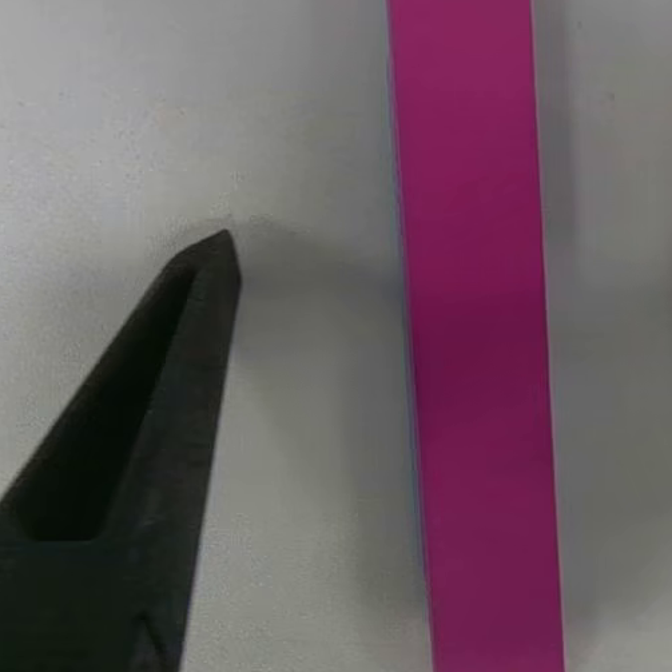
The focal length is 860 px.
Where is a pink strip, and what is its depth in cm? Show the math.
Position in the image: (464, 107)
Endpoints: (408, 308), (544, 301)
Size in pixels = sqrt((544 - 408)**2 + (308 - 301)**2) = 136 px
Actual size ~ 2.0 cm
Distance = focal length * actual size / size in pixels = 860 * 2.0 / 136 = 12.6 cm
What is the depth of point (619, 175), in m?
0.14
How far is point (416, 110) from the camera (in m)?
0.12
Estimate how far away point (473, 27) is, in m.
0.12
